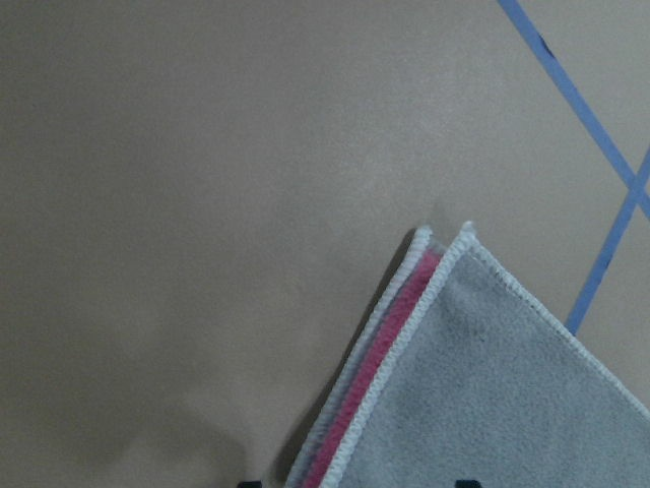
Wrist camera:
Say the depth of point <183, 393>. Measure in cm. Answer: Depth: 14.8 centimetres.
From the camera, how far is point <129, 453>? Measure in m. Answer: 0.141 metres, roughly.
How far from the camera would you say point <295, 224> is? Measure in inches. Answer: Maybe 6.5 inches.
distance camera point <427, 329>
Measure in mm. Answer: It's about 186 millimetres away.
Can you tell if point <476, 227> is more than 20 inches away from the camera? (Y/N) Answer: N.
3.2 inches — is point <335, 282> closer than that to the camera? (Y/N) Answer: N.
